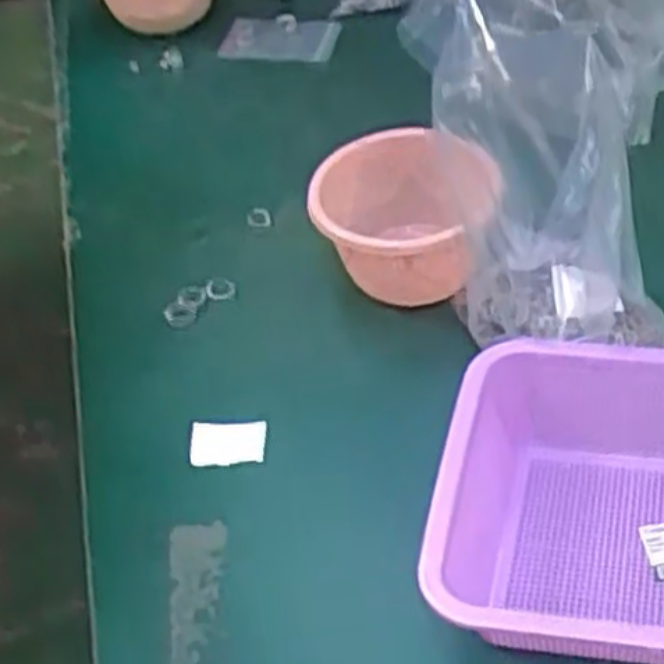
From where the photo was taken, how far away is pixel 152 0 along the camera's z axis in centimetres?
118.3

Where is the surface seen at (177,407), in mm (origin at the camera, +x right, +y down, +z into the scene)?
(-115, 59, 775)

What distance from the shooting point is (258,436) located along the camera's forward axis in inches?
29.63

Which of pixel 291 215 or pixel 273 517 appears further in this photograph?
pixel 291 215

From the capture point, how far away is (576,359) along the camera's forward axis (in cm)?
64.6

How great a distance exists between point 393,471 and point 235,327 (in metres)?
0.21

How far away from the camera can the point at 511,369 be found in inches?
25.68

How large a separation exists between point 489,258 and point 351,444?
0.17 meters

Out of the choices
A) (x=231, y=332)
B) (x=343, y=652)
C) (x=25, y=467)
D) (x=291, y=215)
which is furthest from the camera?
(x=25, y=467)

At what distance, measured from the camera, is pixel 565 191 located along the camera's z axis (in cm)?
58.9

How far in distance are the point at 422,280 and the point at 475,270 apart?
0.04 meters

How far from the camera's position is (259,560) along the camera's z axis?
676 mm

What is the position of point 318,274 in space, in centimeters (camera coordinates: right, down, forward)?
(-1.0, -4.8, 90.5)

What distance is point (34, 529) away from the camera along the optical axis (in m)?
1.68

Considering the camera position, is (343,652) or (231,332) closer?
(343,652)

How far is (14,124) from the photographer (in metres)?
2.48

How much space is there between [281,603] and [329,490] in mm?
96

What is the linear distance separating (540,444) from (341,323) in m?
0.23

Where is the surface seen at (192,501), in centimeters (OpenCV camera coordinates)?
(-9.9, 12.2, 71.9)

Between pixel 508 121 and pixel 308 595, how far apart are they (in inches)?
19.27

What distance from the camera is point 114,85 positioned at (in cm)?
117.3

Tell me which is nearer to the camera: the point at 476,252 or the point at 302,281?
the point at 476,252

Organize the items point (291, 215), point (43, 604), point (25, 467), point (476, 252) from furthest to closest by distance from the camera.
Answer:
point (25, 467)
point (43, 604)
point (291, 215)
point (476, 252)
